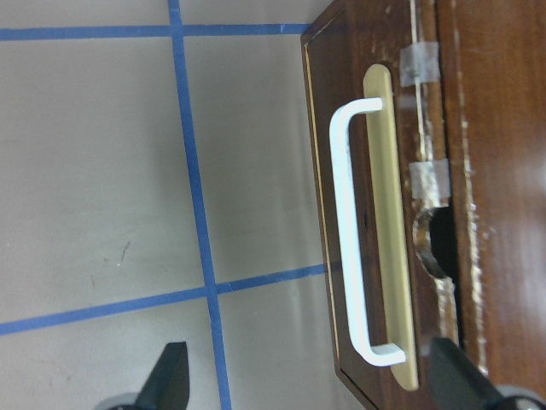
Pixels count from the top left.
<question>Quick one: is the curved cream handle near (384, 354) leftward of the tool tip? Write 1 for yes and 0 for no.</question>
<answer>0</answer>
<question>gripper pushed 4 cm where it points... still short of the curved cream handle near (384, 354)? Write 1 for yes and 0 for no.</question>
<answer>1</answer>
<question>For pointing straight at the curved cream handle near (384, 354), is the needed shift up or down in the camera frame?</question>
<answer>Should be down.</answer>
